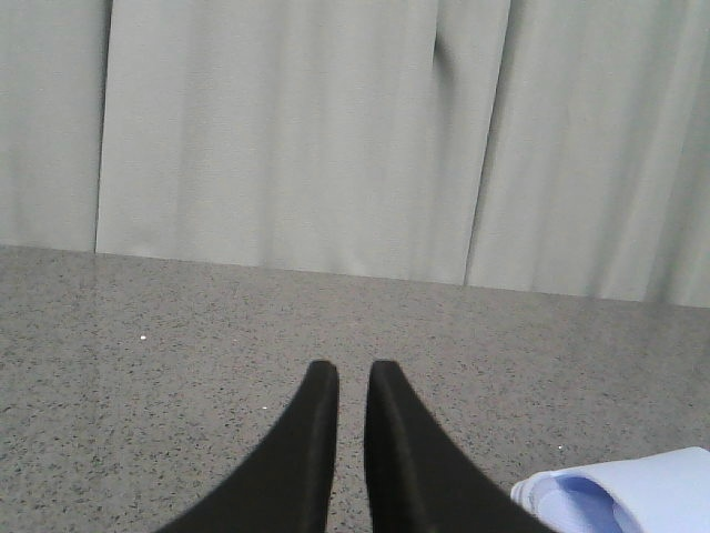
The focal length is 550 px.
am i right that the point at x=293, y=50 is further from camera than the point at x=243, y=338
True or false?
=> True.
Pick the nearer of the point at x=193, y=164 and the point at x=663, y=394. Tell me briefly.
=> the point at x=663, y=394
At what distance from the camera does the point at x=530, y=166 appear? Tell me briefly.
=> Looks like 655 mm.
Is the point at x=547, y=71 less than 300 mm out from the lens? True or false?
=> False.
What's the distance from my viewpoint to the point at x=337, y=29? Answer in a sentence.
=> I'd estimate 593 mm.
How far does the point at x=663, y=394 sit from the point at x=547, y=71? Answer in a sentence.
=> That's roughly 358 mm.
